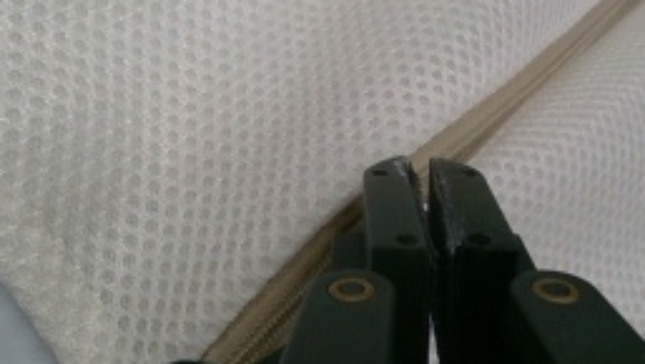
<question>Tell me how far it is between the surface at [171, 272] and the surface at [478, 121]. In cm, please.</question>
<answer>10</answer>
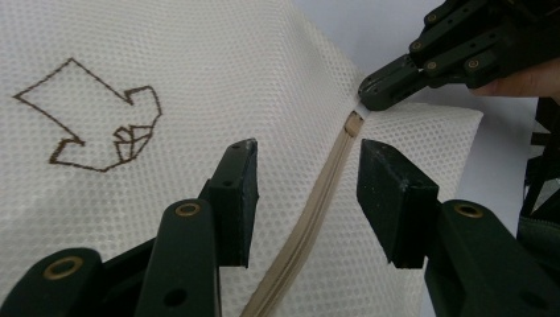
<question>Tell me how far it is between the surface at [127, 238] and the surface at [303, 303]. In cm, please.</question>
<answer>8</answer>
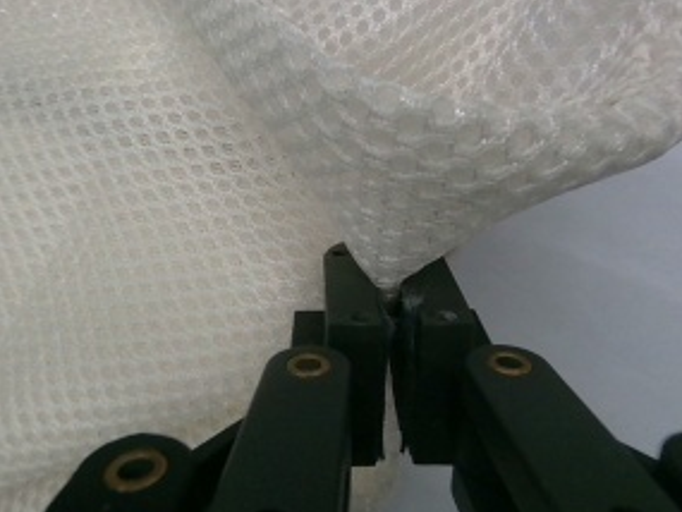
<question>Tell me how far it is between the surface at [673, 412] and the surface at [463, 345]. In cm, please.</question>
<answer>11</answer>
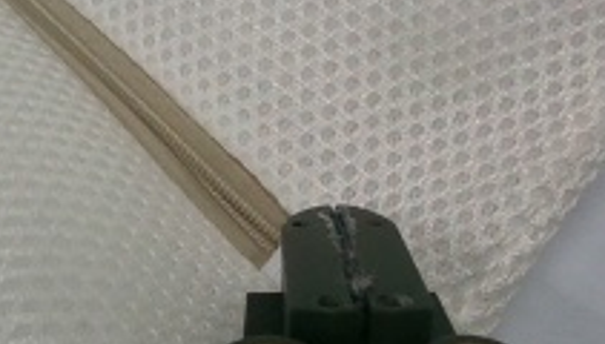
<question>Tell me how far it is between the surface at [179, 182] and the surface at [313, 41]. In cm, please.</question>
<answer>3</answer>
